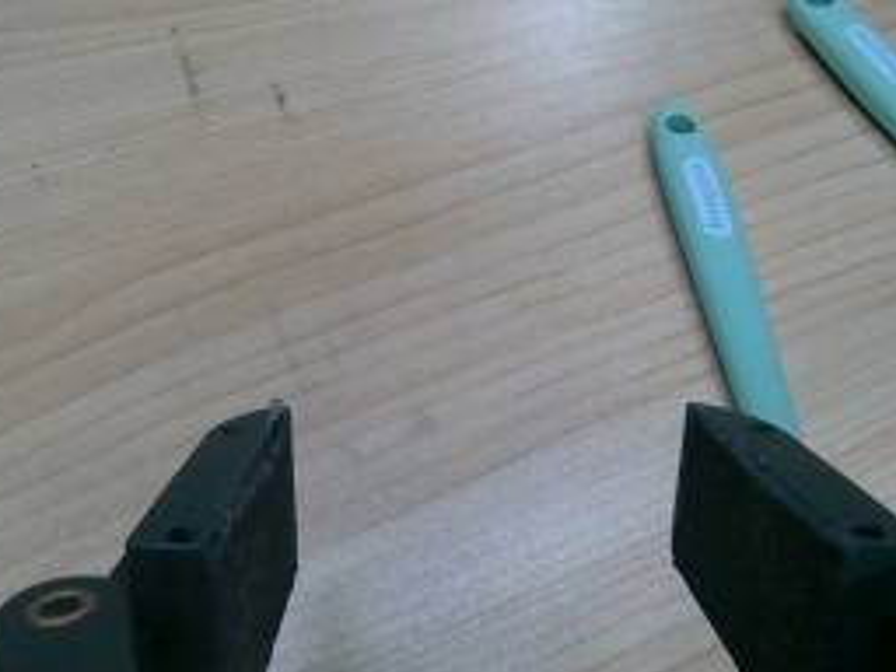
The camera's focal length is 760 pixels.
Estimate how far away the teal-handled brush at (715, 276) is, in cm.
16.7
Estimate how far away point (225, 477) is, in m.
0.082
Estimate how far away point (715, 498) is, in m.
0.092
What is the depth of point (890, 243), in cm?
18.0
